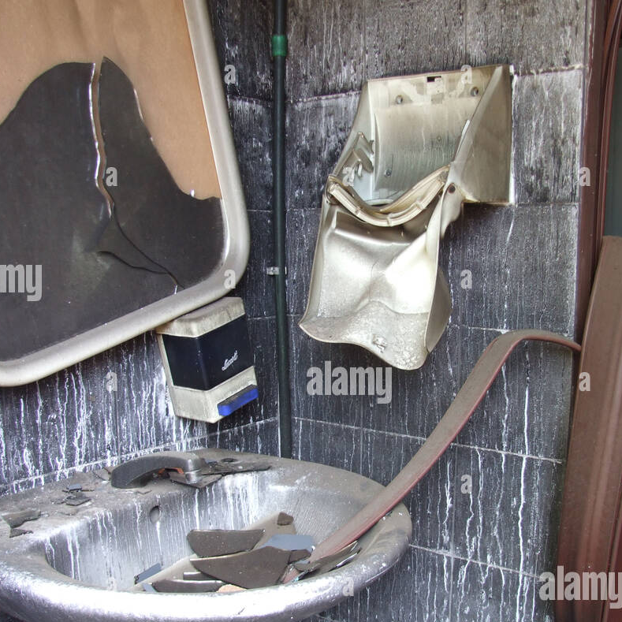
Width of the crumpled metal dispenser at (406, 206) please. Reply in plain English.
From the image, the width of the crumpled metal dispenser at (406, 206) is estimated at 23 centimeters.
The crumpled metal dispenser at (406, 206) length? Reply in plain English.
The longest visible dimension of the crumpled metal dispenser at (406, 206) is 38 centimeters.
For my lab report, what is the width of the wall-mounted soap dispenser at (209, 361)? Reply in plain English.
The true width of the wall-mounted soap dispenser at (209, 361) is 12 centimeters.
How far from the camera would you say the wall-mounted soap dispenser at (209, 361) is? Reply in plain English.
In camera coordinates, the wall-mounted soap dispenser at (209, 361) has a depth of 137 centimeters.
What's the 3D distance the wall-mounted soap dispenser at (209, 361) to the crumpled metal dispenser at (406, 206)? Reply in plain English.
distance from the wall-mounted soap dispenser at (209, 361) to the crumpled metal dispenser at (406, 206) is roughly 33 centimeters
